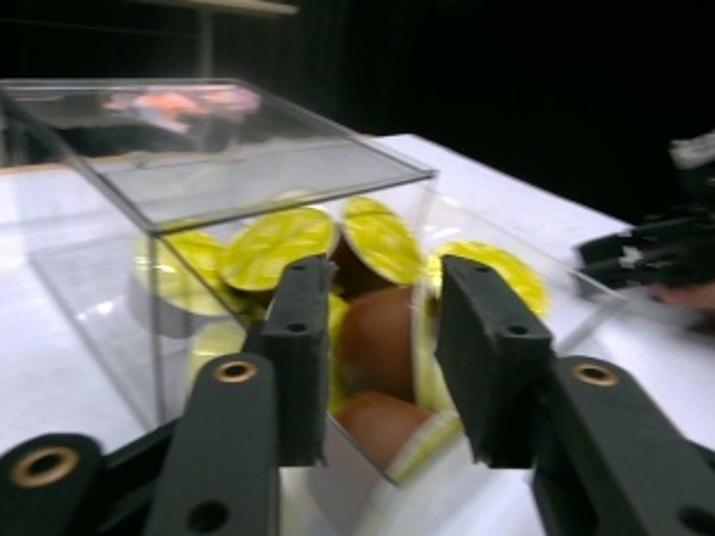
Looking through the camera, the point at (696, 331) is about 43.5 centimeters away.
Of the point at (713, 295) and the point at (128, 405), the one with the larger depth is the point at (713, 295).
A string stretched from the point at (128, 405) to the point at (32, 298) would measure 11.4 centimeters.
